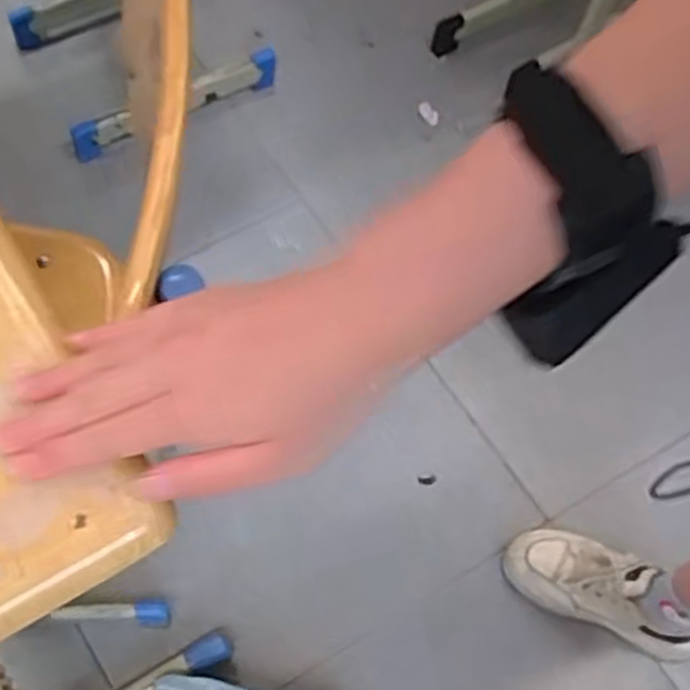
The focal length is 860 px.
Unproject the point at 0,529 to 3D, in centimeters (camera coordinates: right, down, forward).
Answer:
(-13.9, 7.4, 32.7)

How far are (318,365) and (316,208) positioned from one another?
3.510 ft

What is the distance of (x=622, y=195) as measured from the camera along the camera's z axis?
0.36m

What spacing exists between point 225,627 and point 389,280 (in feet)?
2.67

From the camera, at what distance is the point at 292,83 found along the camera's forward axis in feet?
4.77

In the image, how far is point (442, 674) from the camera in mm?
1037

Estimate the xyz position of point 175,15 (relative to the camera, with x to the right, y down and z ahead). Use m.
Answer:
(-0.087, -0.161, 0.454)

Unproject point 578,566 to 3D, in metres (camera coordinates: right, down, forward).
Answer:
(0.281, 0.274, 1.063)

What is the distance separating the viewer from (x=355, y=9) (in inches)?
63.32

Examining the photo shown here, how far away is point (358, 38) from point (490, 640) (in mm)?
974

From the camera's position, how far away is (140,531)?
1.124 feet

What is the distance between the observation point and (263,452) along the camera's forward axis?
0.32 metres

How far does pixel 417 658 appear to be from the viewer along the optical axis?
104.2 centimetres

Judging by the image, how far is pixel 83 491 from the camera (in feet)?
1.11

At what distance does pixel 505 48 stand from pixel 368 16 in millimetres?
231

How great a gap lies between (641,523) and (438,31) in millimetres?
831

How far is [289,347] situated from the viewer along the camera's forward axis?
31.4 centimetres
